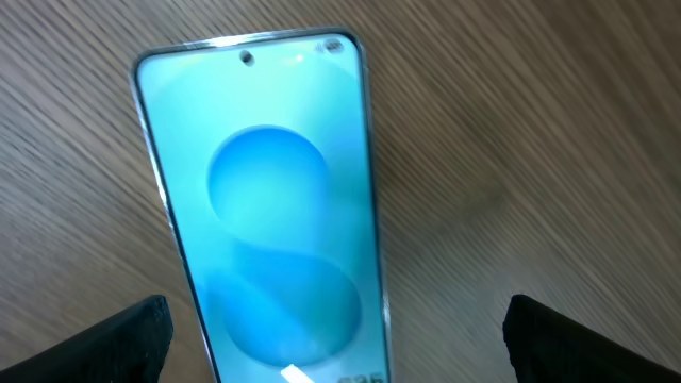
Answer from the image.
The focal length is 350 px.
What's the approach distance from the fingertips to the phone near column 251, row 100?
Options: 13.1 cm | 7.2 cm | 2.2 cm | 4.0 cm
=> 4.0 cm
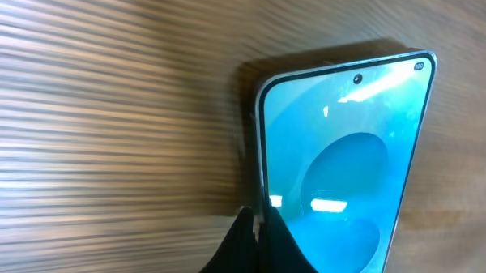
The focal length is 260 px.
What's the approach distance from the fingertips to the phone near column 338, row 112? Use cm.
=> 1.0 cm
